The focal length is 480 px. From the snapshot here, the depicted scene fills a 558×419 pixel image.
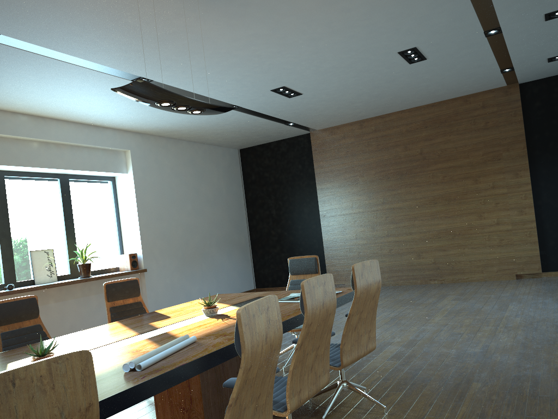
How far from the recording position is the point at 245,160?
12.4 meters

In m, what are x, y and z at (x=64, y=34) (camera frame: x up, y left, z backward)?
(2.04, 2.22, -5.00)

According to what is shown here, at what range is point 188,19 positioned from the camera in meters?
5.00

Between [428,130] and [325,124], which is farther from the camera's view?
[325,124]

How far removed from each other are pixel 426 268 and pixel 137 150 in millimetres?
6373

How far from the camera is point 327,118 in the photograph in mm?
10204

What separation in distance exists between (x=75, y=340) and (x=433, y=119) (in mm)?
8494

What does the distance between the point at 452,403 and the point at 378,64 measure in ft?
16.9

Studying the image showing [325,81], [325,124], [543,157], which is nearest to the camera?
[325,81]

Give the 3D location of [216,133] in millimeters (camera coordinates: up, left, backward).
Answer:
(2107, 1337, -10344)

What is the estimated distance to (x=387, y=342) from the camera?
18.4ft

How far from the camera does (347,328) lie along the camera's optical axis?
342 centimetres

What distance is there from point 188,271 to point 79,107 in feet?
13.7

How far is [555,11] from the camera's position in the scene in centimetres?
591

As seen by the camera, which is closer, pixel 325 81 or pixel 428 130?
pixel 325 81

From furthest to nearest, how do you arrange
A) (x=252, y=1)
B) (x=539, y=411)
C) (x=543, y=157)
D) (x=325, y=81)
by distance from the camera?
(x=543, y=157), (x=325, y=81), (x=252, y=1), (x=539, y=411)

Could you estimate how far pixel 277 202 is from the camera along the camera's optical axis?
11993 mm

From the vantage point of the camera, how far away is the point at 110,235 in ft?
30.5

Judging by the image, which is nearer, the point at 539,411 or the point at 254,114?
the point at 539,411

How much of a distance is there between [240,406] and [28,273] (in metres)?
7.01

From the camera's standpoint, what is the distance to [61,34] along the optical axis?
4.98 m

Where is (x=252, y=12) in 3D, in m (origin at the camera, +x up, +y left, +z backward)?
(2.27, 0.27, -5.02)

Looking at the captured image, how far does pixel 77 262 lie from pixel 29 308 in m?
4.61
